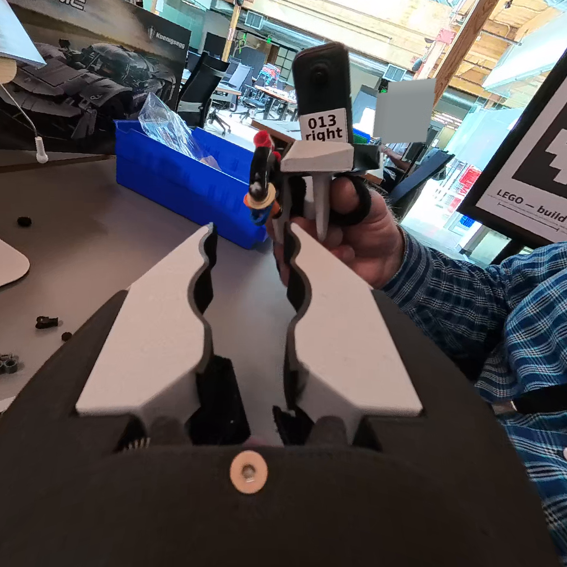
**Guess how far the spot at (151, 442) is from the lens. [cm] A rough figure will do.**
6 cm

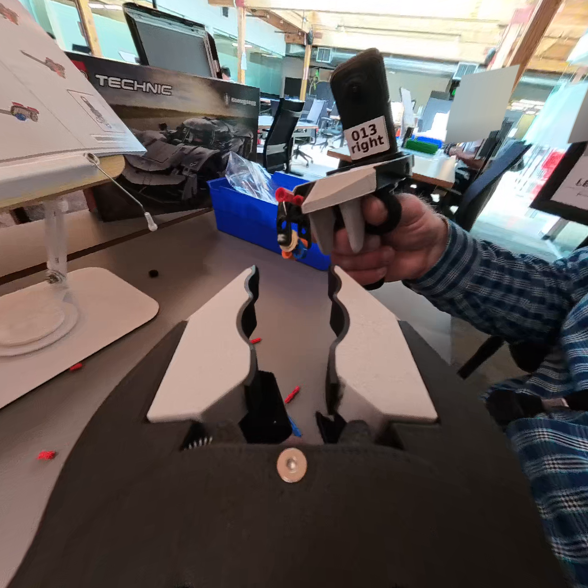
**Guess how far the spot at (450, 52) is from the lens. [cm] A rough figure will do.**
476 cm

